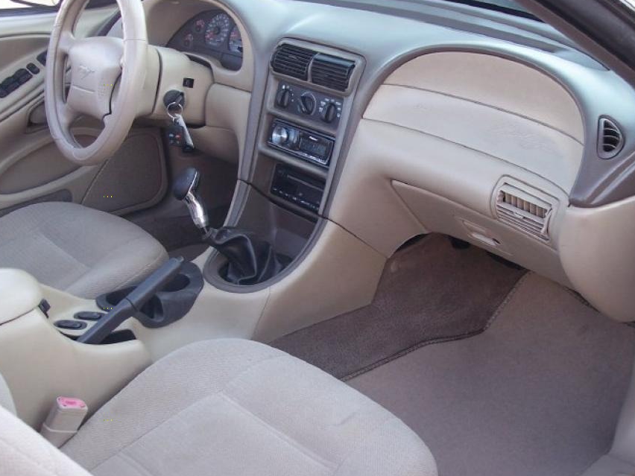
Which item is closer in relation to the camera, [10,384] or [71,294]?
[10,384]

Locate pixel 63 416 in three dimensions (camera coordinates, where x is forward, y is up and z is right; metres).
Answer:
(1.53, -0.34, -0.48)

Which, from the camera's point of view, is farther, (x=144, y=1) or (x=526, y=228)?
(x=144, y=1)

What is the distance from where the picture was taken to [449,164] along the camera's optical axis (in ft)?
6.34

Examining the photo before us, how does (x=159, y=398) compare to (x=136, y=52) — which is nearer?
(x=159, y=398)

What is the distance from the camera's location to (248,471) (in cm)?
140

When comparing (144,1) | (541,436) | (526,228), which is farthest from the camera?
(144,1)

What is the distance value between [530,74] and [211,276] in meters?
1.11

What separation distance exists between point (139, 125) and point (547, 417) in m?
1.73

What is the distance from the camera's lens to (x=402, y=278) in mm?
2595

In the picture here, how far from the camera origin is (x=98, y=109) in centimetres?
236

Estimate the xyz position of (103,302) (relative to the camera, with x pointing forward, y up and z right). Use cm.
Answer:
(209, -17, -55)

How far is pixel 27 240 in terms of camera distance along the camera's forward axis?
2.36 meters

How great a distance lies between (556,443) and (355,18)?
133 cm

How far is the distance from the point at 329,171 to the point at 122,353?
827mm

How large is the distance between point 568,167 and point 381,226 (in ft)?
2.57

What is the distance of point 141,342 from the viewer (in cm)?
208

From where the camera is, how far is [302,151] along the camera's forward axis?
238 centimetres

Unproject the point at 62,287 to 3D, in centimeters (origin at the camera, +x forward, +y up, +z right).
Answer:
(221, -13, -70)

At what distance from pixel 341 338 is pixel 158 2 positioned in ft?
4.24

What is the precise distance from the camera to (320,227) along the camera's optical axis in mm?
2356

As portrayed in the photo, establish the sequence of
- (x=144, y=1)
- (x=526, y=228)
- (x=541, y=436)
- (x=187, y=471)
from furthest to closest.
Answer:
1. (x=144, y=1)
2. (x=541, y=436)
3. (x=526, y=228)
4. (x=187, y=471)

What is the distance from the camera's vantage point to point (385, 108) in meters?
2.10
